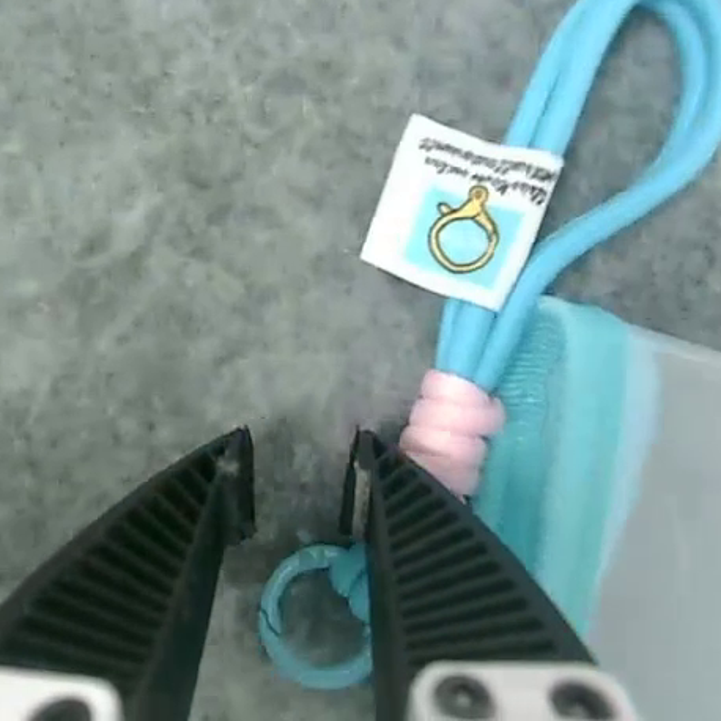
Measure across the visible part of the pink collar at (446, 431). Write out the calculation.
Actual span ≈ 1.4 cm
Edge pixels: (409, 416), (485, 447)
Span in the image = √((485 - 409)² + (447 - 416)²) = 82 px
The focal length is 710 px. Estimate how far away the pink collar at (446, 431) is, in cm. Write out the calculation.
Depth = focal length × actual span / span in the image = 710 × 1.4 / 82 = 12.1 cm
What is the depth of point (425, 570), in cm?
9.5
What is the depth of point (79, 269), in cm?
12.6
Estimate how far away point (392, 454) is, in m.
0.12
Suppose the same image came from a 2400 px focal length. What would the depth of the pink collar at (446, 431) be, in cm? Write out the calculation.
Depth = focal length × actual span / span in the image = 2400 × 1.4 / 82 = 41.0 cm
